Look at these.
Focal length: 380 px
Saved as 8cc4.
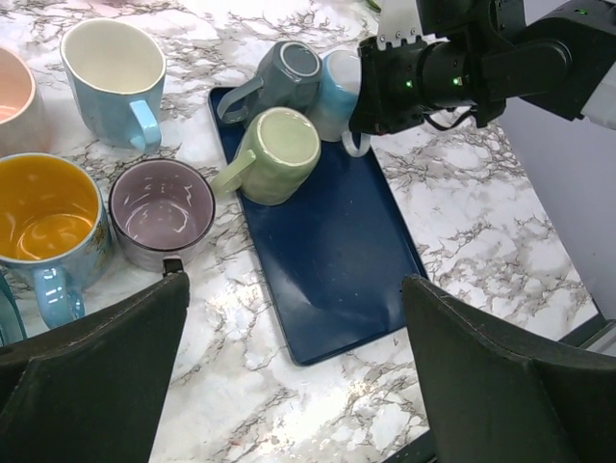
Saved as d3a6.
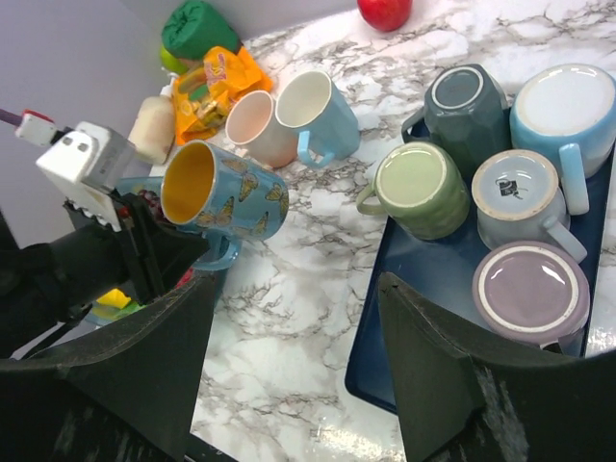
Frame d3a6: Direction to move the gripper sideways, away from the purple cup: left.
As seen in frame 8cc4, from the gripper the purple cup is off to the left.
